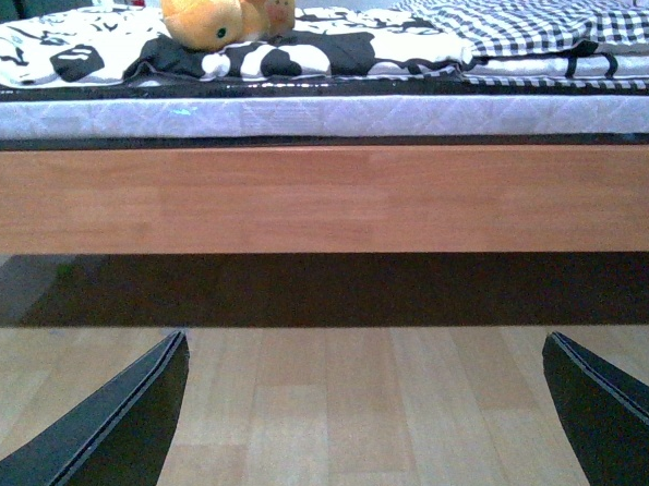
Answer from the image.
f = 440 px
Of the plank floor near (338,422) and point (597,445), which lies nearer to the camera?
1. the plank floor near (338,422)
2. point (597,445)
2
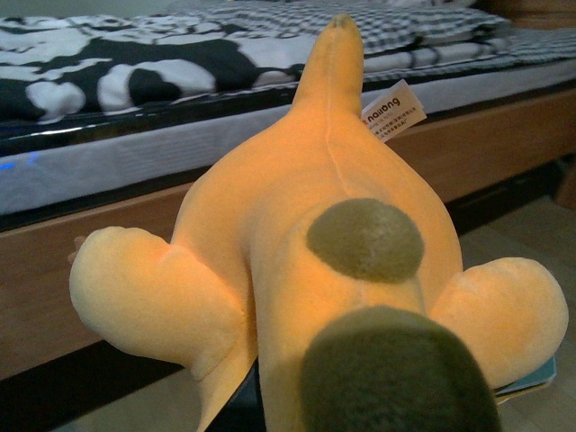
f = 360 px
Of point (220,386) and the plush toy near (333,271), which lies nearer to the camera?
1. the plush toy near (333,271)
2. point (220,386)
1
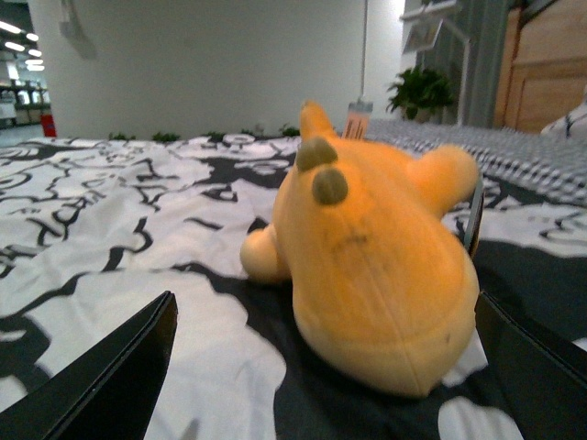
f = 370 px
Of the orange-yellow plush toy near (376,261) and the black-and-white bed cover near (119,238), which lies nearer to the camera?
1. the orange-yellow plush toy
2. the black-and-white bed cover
1
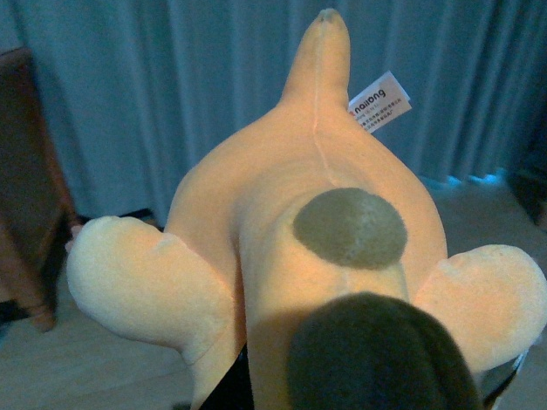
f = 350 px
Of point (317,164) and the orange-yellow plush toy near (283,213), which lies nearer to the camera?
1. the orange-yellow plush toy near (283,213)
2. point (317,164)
1
